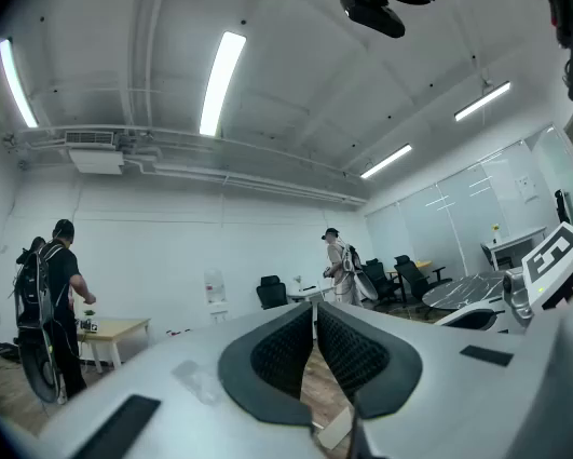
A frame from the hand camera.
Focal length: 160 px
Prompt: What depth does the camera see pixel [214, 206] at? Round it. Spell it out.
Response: Two hundred eighty centimetres

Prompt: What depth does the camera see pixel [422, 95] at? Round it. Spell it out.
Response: One hundred eighty-six centimetres

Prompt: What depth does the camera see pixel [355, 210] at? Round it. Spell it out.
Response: Four hundred eighty-four centimetres

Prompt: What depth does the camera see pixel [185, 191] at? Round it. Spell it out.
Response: Two hundred sixty-two centimetres

